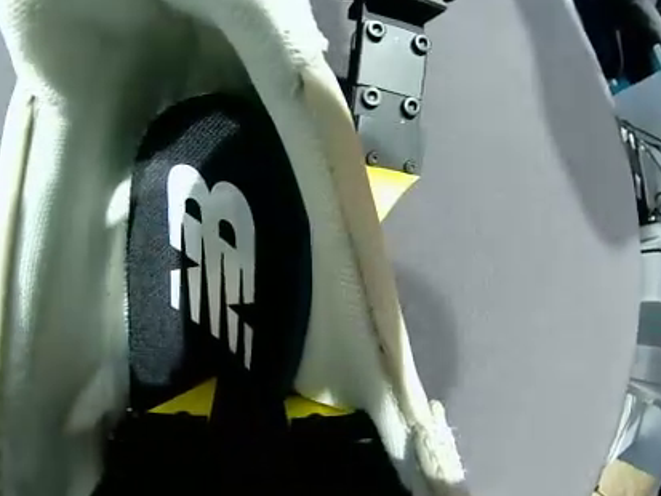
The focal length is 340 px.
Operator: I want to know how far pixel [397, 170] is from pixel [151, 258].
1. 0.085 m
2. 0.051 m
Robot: 1
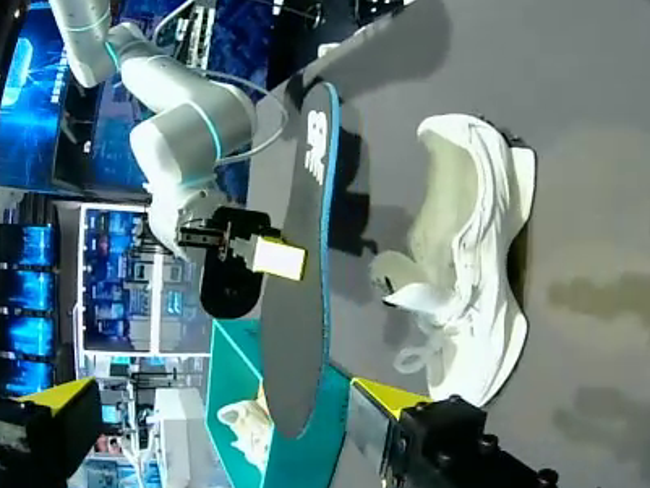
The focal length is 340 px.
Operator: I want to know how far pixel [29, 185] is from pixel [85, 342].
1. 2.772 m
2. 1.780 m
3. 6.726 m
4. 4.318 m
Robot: 4
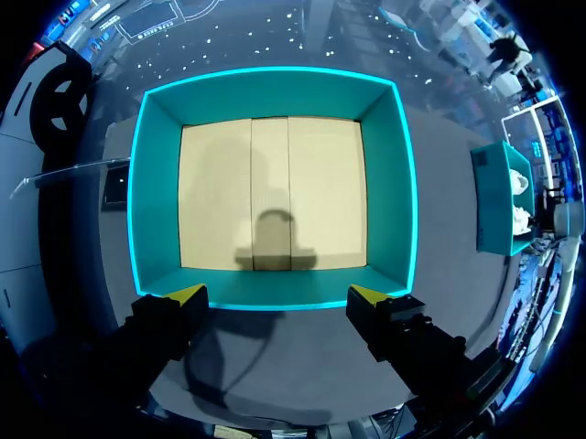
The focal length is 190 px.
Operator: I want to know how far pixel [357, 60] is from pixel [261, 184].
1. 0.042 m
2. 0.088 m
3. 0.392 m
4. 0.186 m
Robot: 3
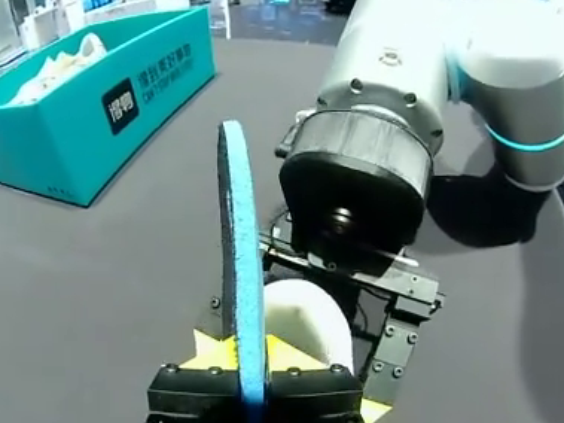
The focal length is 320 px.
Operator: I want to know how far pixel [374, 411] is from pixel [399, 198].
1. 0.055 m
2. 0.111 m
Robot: 2
